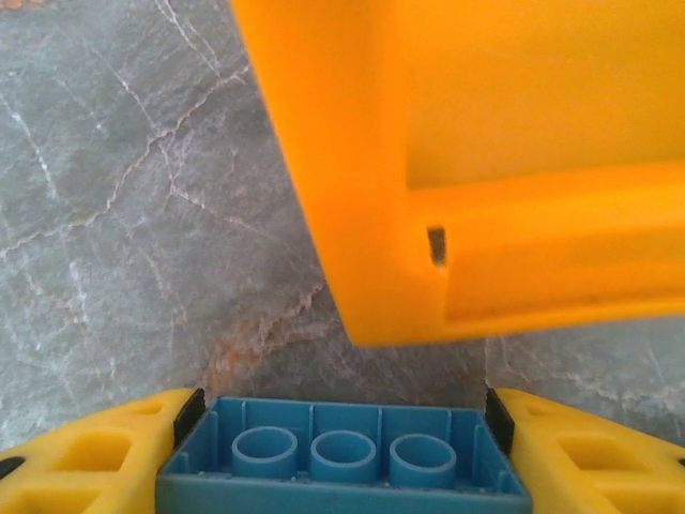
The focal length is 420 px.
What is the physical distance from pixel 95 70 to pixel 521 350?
0.120 metres

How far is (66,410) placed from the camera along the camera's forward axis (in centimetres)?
10.7

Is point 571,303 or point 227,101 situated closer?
point 571,303

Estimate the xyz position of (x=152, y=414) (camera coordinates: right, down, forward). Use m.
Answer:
(-0.036, 0.030, 0.077)

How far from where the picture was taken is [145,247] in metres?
0.101

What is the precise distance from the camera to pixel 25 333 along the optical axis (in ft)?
0.346

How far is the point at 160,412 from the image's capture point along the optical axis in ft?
0.256

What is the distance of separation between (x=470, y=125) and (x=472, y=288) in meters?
0.048

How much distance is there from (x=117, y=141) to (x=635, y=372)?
0.439ft

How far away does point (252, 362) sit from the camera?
0.103 meters

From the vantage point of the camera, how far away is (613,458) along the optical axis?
6.9 cm

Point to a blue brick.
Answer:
(343, 463)

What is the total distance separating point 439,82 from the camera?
0.091m

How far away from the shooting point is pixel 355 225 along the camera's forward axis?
0.148 feet

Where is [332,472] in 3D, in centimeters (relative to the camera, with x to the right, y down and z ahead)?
(-0.2, 3.7, 7.0)

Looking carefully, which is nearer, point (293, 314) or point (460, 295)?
point (460, 295)

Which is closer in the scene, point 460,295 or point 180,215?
point 460,295

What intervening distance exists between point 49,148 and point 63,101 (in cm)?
1.2
